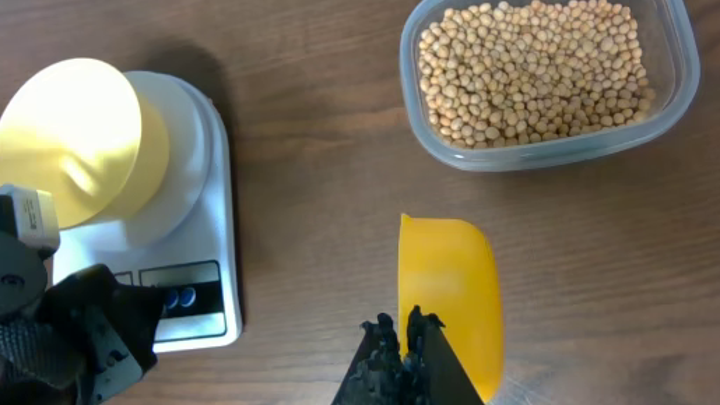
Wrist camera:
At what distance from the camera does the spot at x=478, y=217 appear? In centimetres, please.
31.6 centimetres
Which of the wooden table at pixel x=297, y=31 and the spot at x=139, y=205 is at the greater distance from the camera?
the wooden table at pixel x=297, y=31
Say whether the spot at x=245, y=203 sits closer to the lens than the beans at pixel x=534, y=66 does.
no
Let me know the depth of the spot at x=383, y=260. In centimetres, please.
32.8 centimetres
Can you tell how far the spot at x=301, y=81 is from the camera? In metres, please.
0.370 metres
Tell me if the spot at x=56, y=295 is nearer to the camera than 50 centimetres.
yes
